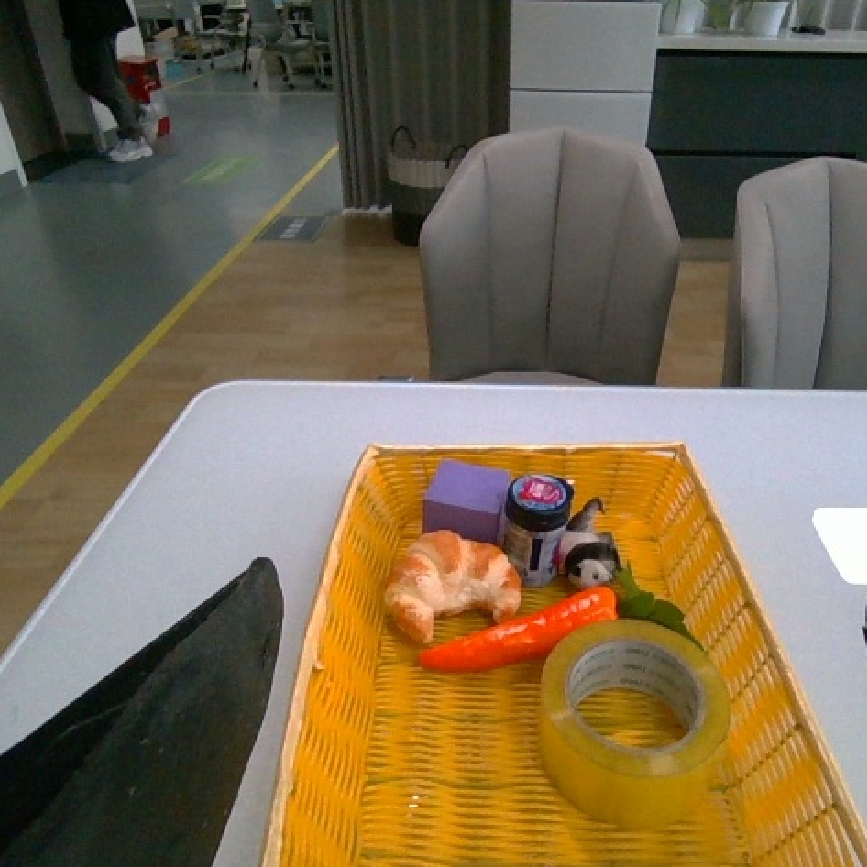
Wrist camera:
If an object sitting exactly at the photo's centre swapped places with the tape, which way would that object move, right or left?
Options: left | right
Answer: right
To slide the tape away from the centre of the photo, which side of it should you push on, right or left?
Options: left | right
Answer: left
